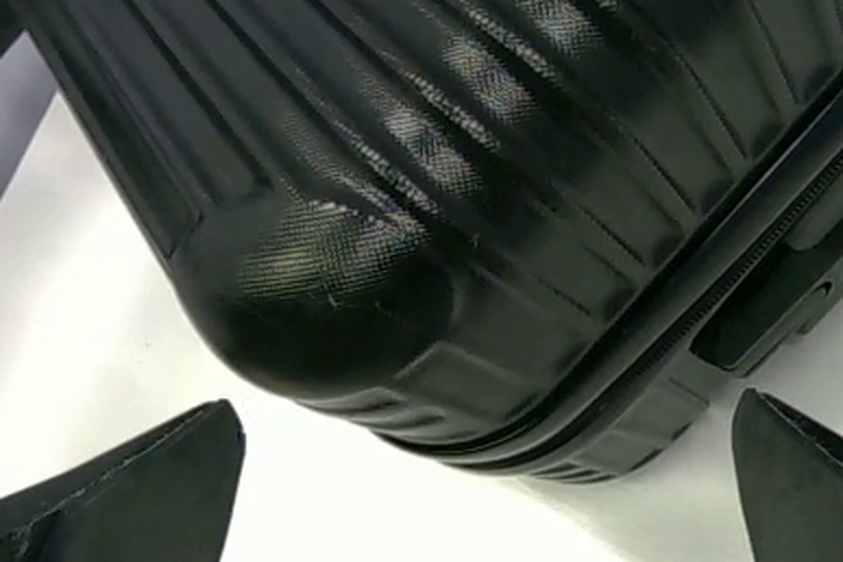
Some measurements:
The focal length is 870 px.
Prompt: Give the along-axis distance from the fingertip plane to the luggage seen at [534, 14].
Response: approximately 3.1 inches

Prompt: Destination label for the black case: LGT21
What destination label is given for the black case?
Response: The destination label given is LGT21.

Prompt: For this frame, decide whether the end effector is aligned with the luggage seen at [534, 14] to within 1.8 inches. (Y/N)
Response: Y

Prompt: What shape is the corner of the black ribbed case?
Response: Smoothly rounded

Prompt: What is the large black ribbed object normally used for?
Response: It is normally used for carrying clothes and belongings when travelling.

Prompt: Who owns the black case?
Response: The photo can't tell.

